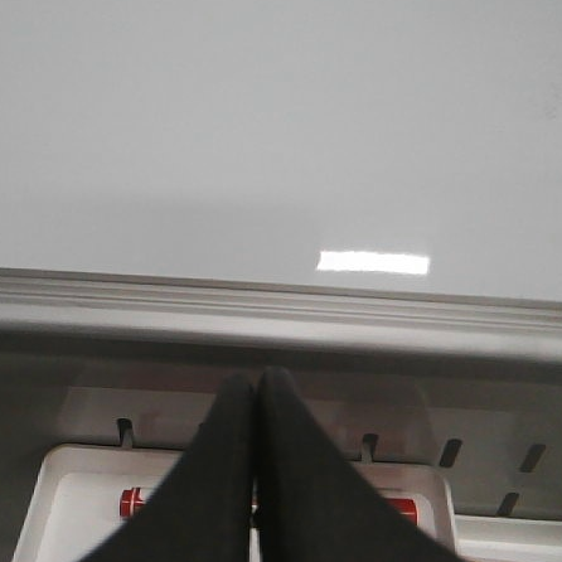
the white tray at (x=78, y=492) less than 9 cm from the end effector fingertips
Answer yes or no.
=> no
